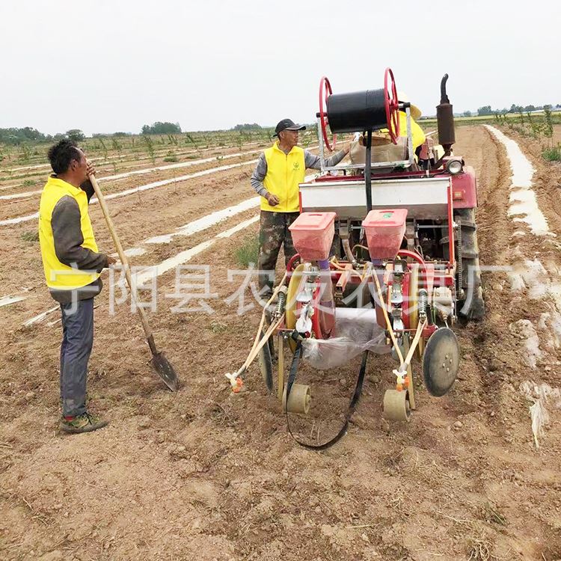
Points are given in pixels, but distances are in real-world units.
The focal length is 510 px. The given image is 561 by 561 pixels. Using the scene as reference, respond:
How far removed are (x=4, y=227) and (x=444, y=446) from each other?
345 inches

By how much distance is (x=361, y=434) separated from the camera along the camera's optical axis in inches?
122

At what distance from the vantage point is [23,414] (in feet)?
11.7

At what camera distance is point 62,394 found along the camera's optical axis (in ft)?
11.0

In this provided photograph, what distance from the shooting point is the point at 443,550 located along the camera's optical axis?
7.41 ft

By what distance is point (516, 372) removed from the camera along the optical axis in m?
3.68

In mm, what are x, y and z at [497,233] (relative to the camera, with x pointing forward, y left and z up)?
(7055, -2978, 651)

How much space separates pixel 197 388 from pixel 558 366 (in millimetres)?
2627

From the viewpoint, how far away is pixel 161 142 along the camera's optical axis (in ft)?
108

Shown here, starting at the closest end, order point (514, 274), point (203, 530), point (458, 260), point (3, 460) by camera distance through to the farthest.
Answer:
point (203, 530) → point (3, 460) → point (458, 260) → point (514, 274)

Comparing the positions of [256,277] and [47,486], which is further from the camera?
[256,277]

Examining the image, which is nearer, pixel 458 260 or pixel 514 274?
pixel 458 260

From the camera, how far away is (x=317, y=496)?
2.62 m

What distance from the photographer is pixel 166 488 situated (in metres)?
2.73

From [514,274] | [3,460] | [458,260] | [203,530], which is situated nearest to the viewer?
[203,530]

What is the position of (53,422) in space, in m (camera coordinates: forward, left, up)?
(3.45, 1.52, -0.95)

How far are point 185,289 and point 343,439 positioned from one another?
126 inches

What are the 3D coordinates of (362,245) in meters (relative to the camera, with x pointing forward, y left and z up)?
(4.17, -0.66, 0.28)

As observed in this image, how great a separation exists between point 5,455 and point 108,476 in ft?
2.45

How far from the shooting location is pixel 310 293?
10.3ft

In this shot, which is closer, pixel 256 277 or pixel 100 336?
pixel 100 336

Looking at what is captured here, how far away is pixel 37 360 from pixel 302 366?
221cm

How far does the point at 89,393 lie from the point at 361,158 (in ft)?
9.62
